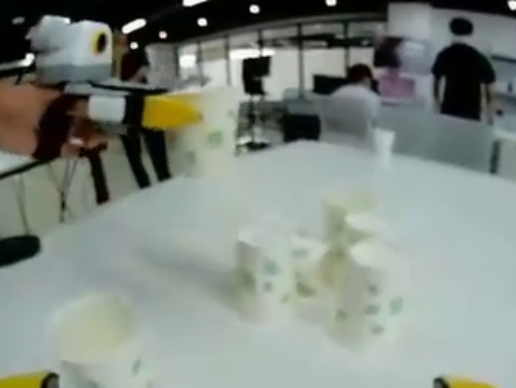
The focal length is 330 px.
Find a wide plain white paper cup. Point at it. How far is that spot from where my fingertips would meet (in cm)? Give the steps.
Where the fingertips would meet: at (266, 367), depth: about 12.8 cm
Wide plain white paper cup: at (204, 146), depth: about 28.4 cm
Ahead = object depth - fingertip depth = 28.4 - 12.8 = 15.6 cm
Right of the fingertips: about -4.3 cm
Down from the fingertips: about -13.5 cm
Total distance = sqrt(ahead^2 + right^2 + down^2) = sqrt(15.6^2 + (-4.3)^2 + (-13.5)^2) = 21.1 cm
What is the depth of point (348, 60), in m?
5.376
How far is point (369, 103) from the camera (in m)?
2.203
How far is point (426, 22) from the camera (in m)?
3.712
